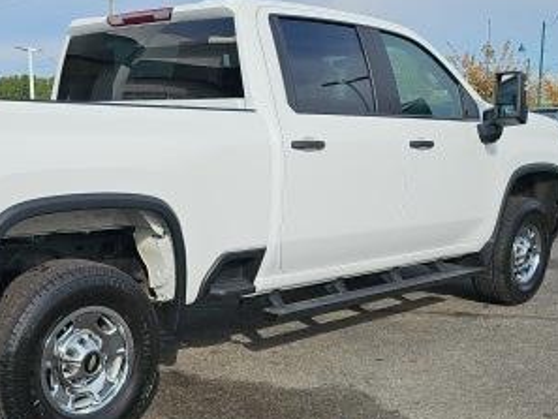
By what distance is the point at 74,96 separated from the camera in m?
5.63

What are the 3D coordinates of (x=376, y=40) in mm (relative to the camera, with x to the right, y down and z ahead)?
(588, -1033, 5361)

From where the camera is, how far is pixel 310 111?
4.67m

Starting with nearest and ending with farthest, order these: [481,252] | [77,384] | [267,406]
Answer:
[77,384] < [267,406] < [481,252]

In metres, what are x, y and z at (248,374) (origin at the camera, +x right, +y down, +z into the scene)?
(-0.17, 0.95, 4.82)

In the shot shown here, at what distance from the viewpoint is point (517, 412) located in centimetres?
436

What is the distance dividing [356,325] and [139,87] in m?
2.23

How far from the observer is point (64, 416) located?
3491mm

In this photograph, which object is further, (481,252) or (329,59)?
(481,252)

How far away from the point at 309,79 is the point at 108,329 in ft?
6.16

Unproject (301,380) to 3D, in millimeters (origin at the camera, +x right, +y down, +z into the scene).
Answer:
(124, 961, 4732)

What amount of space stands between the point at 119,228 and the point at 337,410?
1441mm

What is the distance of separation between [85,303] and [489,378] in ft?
8.27

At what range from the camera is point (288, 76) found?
4.61 meters

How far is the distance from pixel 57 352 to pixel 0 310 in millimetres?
325

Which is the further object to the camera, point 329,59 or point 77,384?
point 329,59

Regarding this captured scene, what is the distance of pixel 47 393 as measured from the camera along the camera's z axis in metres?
3.43

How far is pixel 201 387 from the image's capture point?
457 centimetres

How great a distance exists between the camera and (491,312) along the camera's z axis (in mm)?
6566

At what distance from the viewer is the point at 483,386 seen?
4776 mm

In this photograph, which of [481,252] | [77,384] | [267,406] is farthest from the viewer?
[481,252]

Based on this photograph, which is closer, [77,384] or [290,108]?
[77,384]

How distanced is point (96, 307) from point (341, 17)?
2.44 metres
